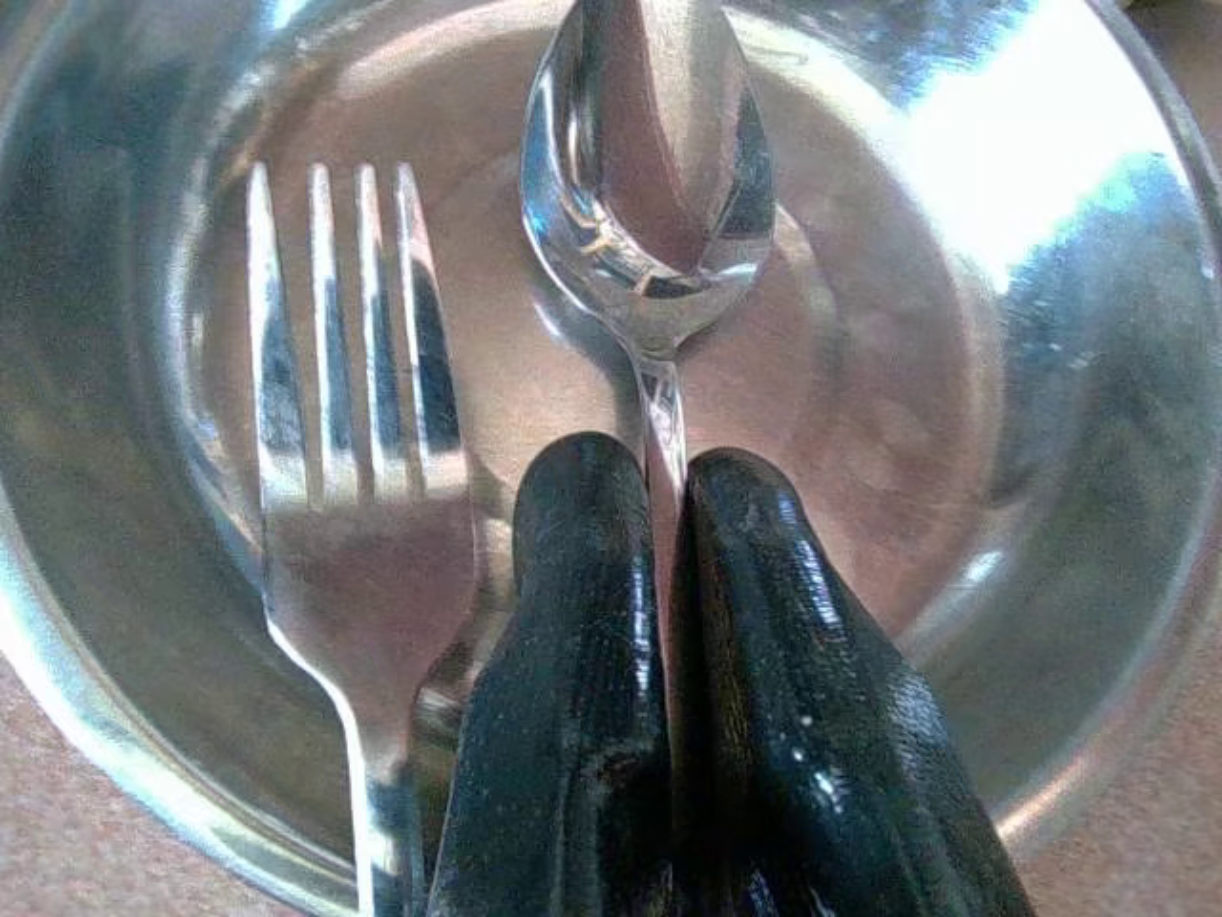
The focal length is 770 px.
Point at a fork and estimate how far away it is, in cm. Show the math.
Pixel: (367, 526)
Edges: (263, 542), (471, 533)
Size in the image = √((471 - 263)² + (542 - 533)²) = 208 px
Real size ≈ 2.6 cm
Depth = focal length × real size / size in the image = 770 × 2.6 / 208 = 9.6 cm
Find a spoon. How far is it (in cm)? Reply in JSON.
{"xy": [646, 163], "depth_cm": 11.1}
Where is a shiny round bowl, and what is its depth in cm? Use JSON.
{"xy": [974, 348], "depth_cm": 14.3}
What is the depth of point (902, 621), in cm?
13.0
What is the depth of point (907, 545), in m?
0.132
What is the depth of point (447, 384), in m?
0.111
